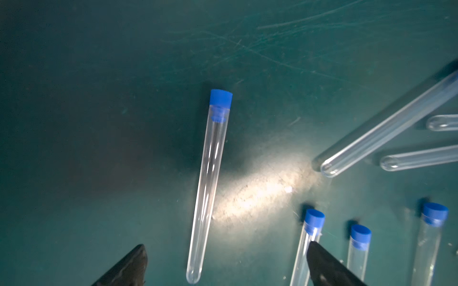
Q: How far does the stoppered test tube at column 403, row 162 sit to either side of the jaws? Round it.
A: right 7 in
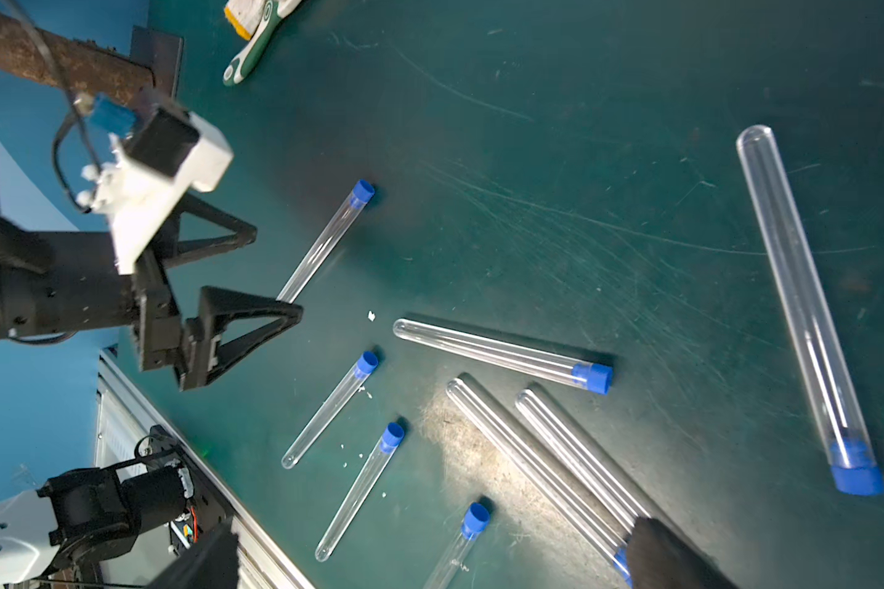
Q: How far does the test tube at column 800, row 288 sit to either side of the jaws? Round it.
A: right 7 in
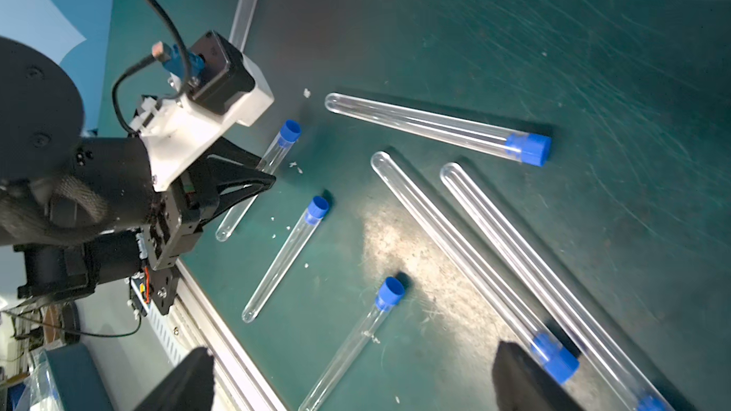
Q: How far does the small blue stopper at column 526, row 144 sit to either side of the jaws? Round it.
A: right 4 in
